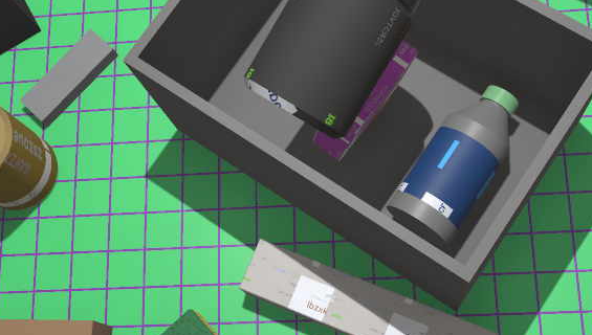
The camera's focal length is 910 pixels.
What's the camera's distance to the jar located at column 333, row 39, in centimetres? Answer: 62.5
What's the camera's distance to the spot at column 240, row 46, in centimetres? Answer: 84.2
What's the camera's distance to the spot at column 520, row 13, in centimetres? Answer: 67.1
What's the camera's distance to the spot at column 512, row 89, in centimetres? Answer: 80.7
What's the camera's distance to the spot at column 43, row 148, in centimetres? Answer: 81.6
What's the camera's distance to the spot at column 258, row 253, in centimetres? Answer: 76.9
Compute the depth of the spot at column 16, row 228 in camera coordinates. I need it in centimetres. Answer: 83.7
